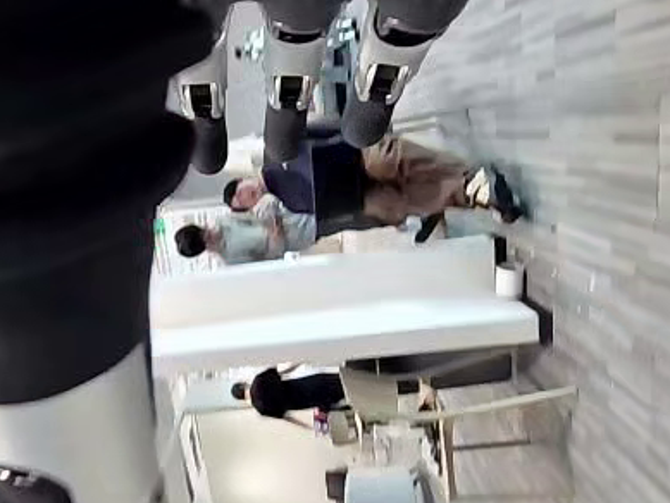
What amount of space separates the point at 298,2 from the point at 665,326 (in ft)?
5.12

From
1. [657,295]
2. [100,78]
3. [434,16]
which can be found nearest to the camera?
[100,78]

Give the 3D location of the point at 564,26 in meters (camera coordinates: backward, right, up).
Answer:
(-1.557, 0.650, 0.650)

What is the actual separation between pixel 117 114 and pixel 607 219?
1682 millimetres

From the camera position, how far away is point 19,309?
45 millimetres

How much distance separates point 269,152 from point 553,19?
5.654 ft

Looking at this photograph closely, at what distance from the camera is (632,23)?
4.187 feet

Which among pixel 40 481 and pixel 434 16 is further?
pixel 434 16

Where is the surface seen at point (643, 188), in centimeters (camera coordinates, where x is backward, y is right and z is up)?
(-136.7, 73.3, 15.7)

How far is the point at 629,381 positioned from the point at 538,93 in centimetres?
90.5

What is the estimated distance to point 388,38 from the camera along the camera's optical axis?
11.0 centimetres

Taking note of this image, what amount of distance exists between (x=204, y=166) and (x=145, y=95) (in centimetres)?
12.1

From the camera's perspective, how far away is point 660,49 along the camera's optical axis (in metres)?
1.21

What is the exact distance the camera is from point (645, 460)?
1.60m

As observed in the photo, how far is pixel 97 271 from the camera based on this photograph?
48mm

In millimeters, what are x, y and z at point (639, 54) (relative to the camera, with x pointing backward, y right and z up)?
(-1279, 695, 459)

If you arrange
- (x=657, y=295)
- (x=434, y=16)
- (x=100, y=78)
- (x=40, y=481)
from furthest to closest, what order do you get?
(x=657, y=295)
(x=434, y=16)
(x=40, y=481)
(x=100, y=78)

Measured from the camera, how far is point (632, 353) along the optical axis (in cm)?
155.7

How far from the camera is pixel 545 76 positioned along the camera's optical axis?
1714mm

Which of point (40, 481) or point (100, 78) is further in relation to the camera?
point (40, 481)

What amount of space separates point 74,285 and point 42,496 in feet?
0.12

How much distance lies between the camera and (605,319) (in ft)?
5.45

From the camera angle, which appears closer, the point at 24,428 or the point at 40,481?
the point at 24,428
